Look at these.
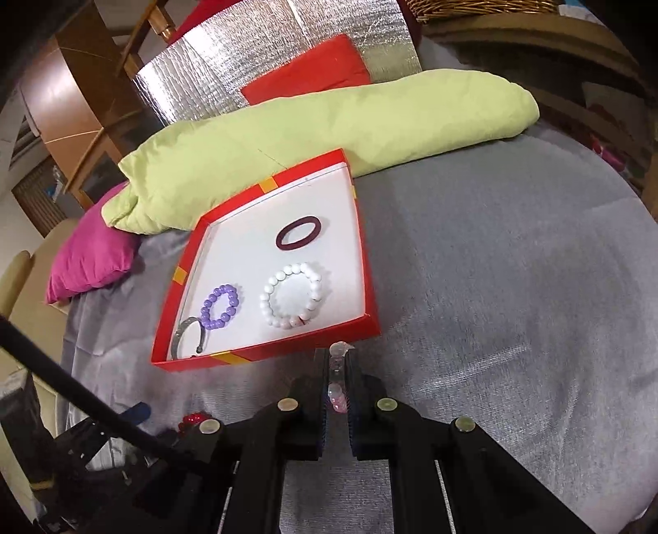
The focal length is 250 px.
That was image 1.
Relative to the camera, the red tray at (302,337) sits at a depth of 17.1 cm.
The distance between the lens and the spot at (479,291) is 17.0 cm.
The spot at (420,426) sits 6.4 cm from the camera.
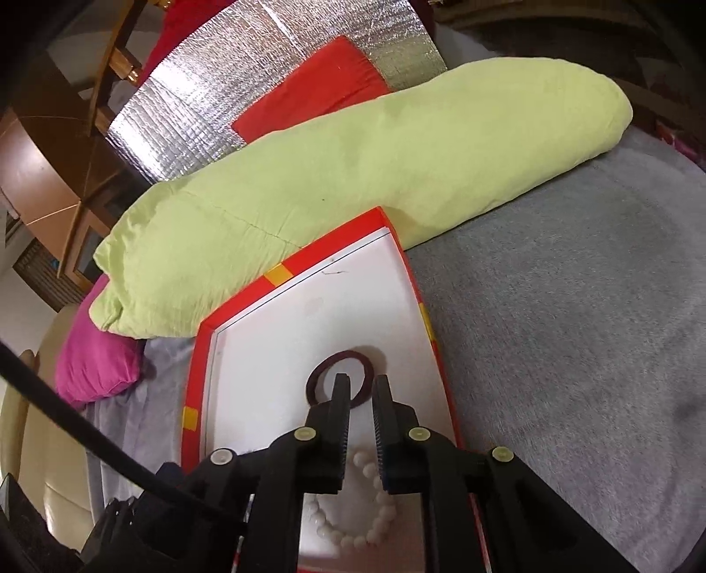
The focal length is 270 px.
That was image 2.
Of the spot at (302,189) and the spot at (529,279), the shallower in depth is the spot at (529,279).
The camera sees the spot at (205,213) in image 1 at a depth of 38.7 cm.
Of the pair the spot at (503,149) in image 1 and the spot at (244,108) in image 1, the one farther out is the spot at (244,108) in image 1.
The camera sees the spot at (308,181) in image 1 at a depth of 34.3 cm.
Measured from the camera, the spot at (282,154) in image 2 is 22.6 cm away.
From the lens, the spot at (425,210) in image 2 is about 21.2 cm away.
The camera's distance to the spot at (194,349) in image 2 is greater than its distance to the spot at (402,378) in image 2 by 12.4 cm.
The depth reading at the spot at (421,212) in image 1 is 24.3 cm.
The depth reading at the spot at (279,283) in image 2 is 27.6 cm.
